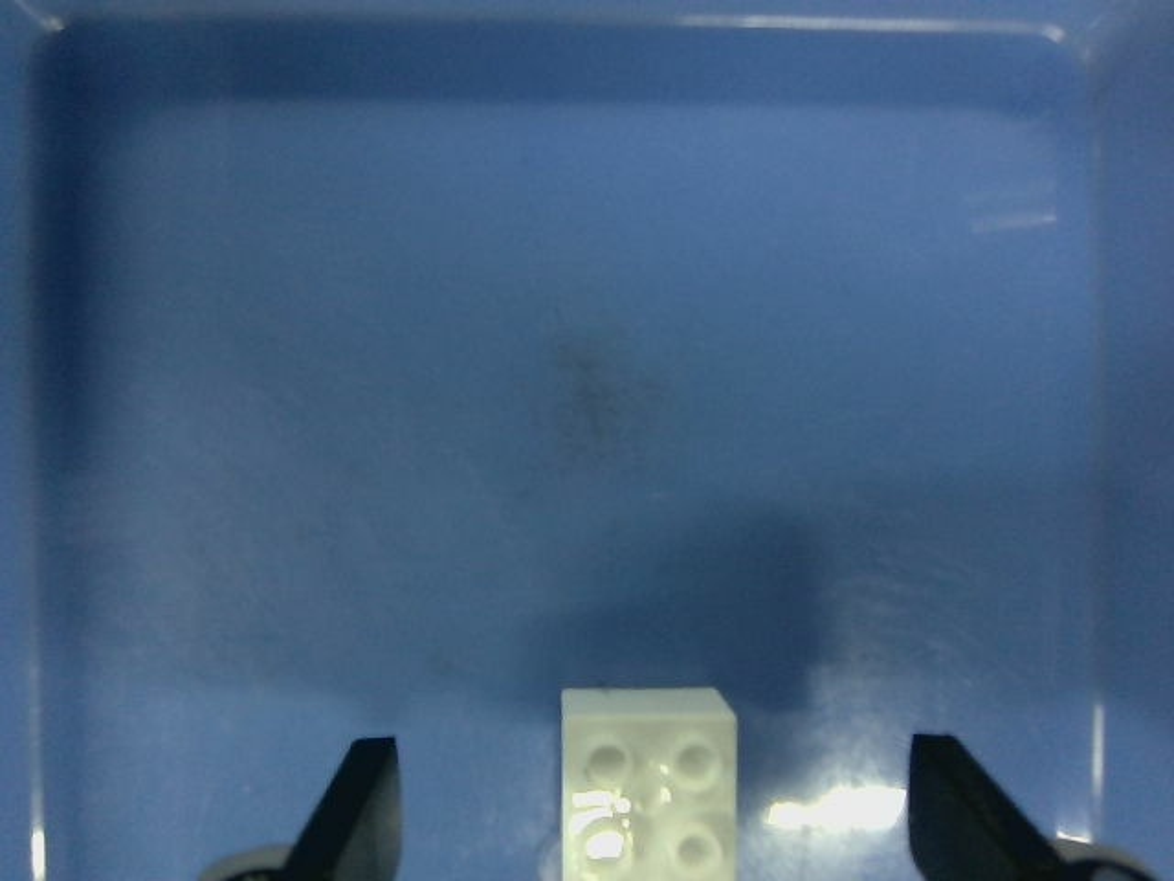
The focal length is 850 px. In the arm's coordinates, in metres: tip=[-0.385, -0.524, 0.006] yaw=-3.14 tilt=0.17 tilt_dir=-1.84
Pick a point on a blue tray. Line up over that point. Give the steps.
Blue tray: pixel (470, 362)
Going straight down, the gripper lands at: (657, 749)
Offset right in the image ≈ -0.035 m
Offset up in the image ≈ 0.076 m
Image right, in the arm's axes = (cos(yaw), sin(yaw)) = (cos(-3.14), sin(-3.14)) = (-1.000, -0.002)
Image up, in the arm's axes = (-sin(yaw), cos(yaw)) = (0.002, -1.000)
Move = offset right × image right + offset up × image up = -0.035 × (-1.000, -0.002) + 0.076 × (0.002, -1.000) = (0.035, -0.076) m
New position = tip + move = (-0.385, -0.524) + (0.035, -0.076) = (-0.350, -0.600) m
Length of the move = √(0.035² + (-0.076)²) = 0.084 m
Already lined up (within 0.02 m)? 0.084 ≥ 0.02, so no
